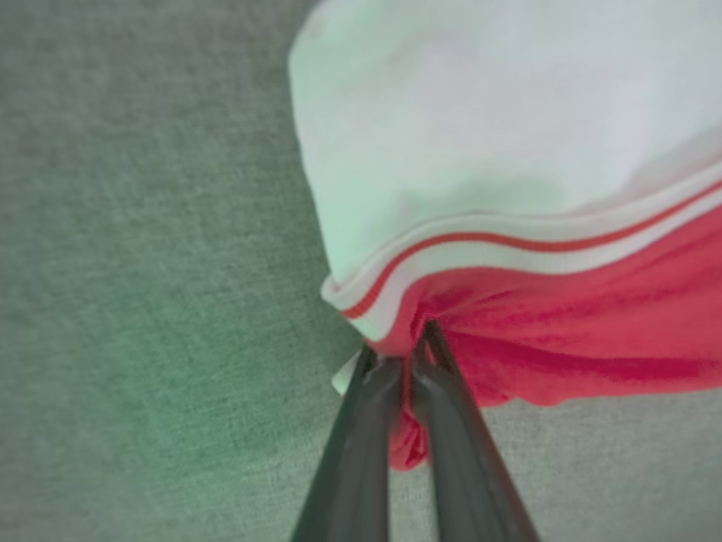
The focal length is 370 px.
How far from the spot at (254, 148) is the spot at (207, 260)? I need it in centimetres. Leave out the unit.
2.7
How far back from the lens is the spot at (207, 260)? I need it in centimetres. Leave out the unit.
8.5
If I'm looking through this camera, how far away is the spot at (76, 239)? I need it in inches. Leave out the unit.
3.2
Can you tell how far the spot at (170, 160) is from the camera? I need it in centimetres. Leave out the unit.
7.6
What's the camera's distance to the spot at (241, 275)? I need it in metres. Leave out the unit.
0.087
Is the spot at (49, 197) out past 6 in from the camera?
No.
